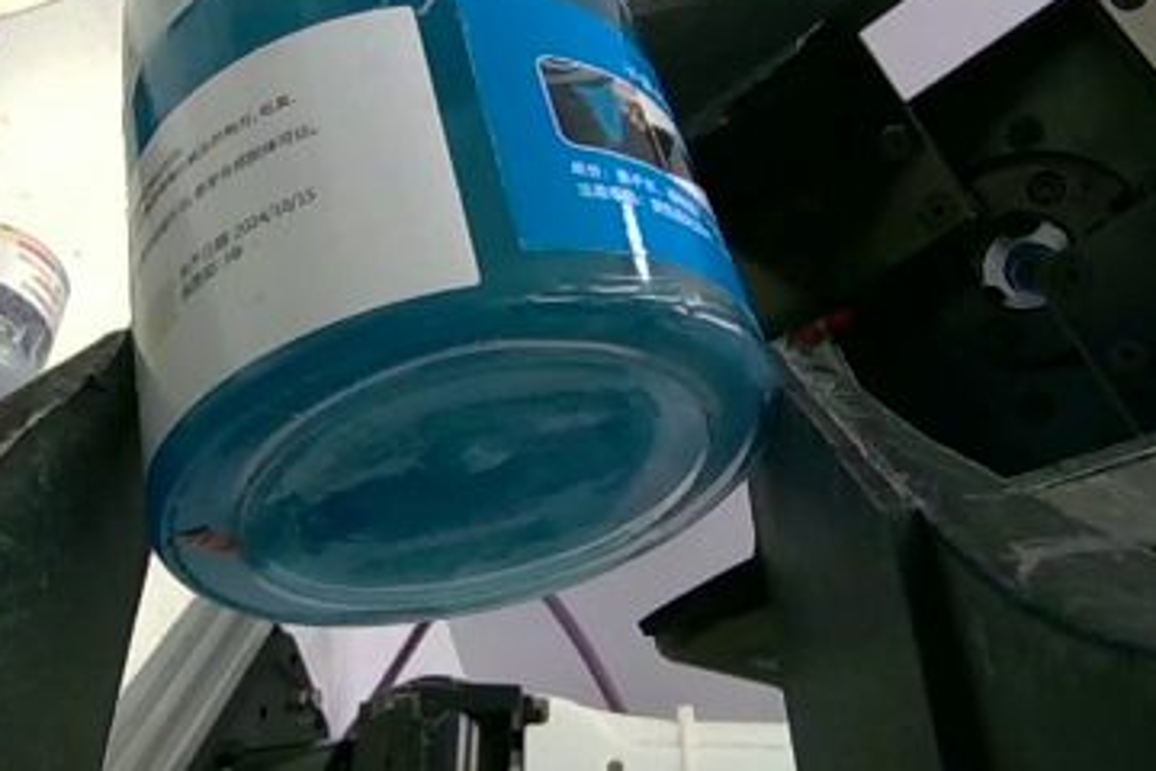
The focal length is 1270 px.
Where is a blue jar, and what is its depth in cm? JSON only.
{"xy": [457, 364], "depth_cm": 10.7}
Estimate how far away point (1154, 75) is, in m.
0.21
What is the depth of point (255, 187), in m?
0.12
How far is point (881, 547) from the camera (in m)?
0.10
